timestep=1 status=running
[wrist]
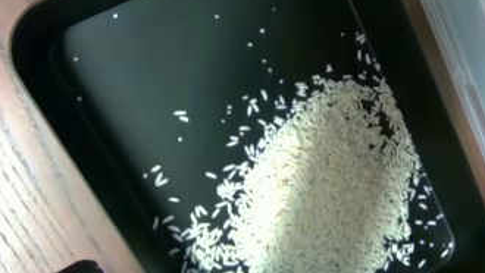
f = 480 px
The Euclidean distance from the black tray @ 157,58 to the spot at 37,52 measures 55 millimeters.
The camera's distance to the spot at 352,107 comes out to 289 millimeters.
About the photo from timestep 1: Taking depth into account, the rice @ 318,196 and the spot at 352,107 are 58 millimeters apart.
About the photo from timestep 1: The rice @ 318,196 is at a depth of 292 millimeters.
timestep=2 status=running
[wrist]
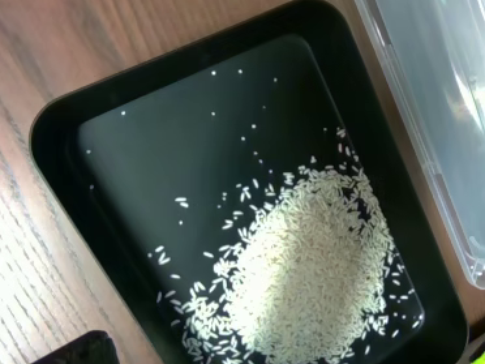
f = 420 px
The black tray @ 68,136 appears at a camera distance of 257 millimeters.
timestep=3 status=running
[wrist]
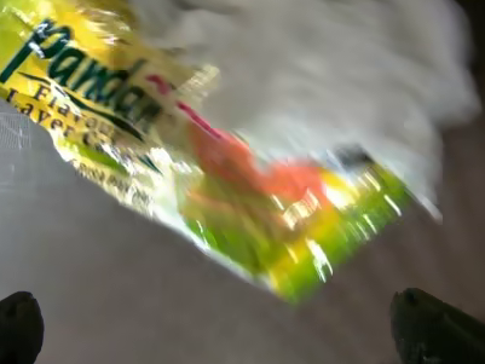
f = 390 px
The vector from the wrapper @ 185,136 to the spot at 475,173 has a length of 119 millimeters.
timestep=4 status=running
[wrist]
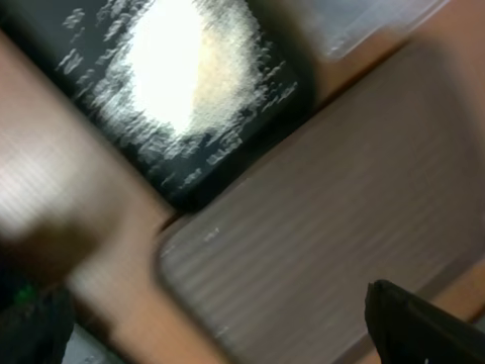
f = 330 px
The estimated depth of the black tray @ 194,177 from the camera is 324 millimeters.
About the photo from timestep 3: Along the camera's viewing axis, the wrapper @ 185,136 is 111 millimeters out.
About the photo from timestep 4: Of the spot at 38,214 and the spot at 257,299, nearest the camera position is the spot at 38,214.
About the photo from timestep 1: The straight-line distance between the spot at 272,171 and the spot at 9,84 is 141 millimeters.
